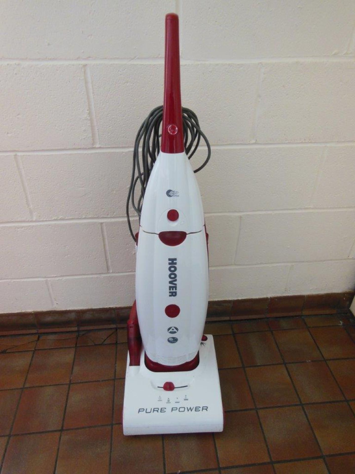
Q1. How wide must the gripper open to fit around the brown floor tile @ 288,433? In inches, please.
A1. 6.1 inches

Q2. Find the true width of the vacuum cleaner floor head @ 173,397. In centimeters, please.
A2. 30.5 centimeters

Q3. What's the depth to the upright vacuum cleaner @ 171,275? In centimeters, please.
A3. 122.9 centimeters

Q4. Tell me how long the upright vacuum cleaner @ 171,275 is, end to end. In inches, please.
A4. 47.5 inches

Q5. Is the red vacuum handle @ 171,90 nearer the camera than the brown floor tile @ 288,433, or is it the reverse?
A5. the red vacuum handle

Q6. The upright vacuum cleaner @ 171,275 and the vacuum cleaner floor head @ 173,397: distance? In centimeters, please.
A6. 41.6 centimeters

